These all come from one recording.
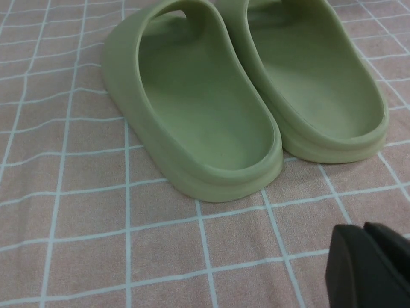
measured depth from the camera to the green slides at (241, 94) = 30cm
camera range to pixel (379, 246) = 10cm
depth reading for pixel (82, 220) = 26cm
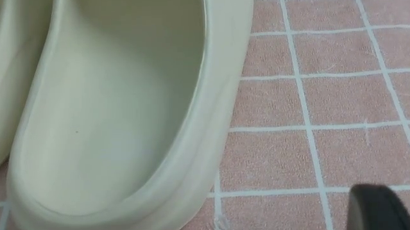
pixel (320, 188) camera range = 31cm
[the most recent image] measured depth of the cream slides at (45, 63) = 31cm
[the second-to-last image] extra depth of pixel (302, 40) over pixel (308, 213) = 10cm
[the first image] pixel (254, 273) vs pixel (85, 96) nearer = Pixel (254, 273)
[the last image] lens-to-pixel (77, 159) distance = 31cm
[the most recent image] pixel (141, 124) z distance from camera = 32cm
